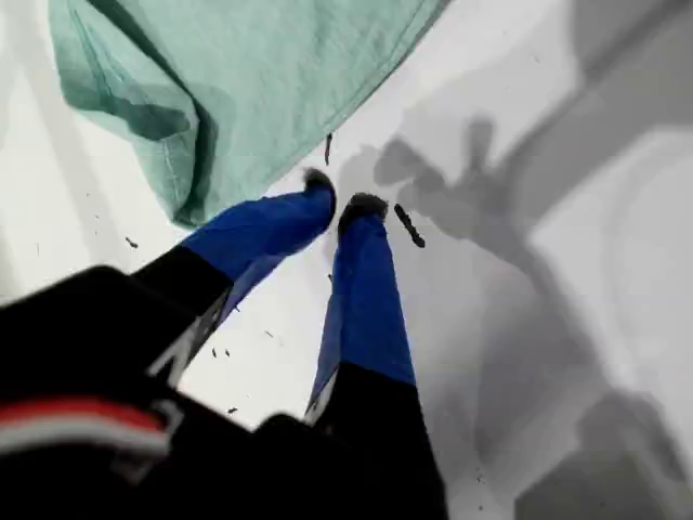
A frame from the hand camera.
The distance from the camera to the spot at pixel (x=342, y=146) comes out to nineteen centimetres.
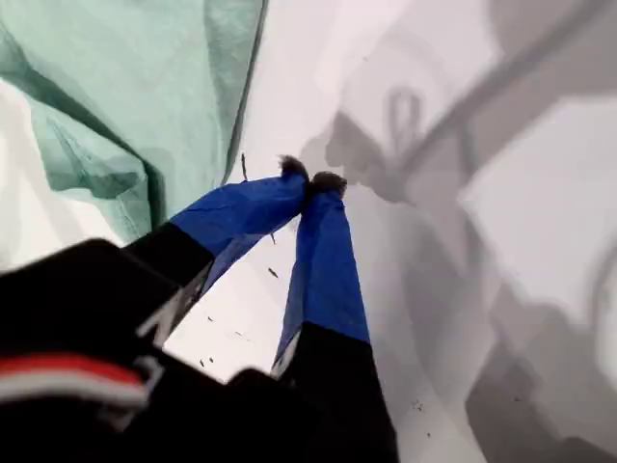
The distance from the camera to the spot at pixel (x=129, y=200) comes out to twenty-eight centimetres.
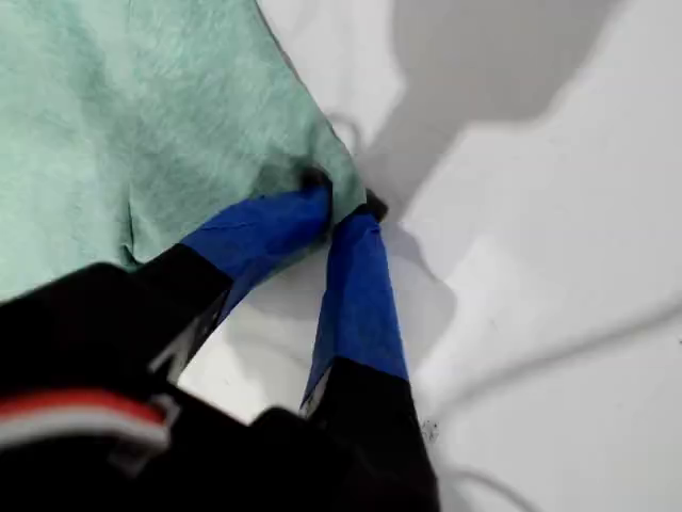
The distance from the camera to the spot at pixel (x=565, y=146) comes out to fourteen centimetres.
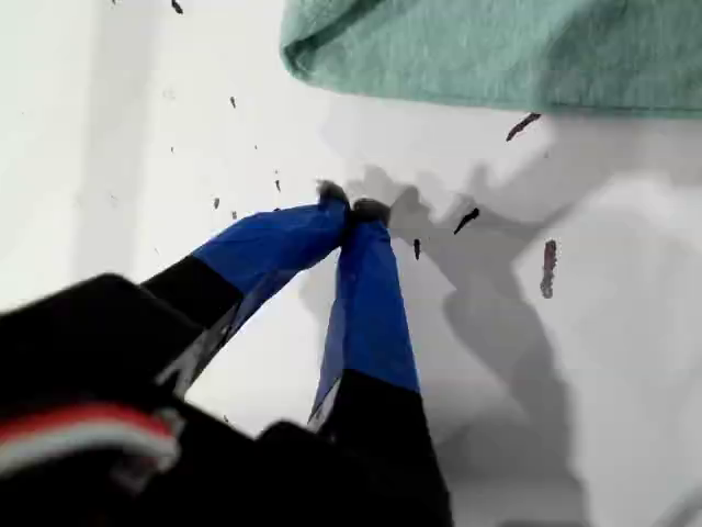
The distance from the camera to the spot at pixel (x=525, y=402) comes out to eighteen centimetres.
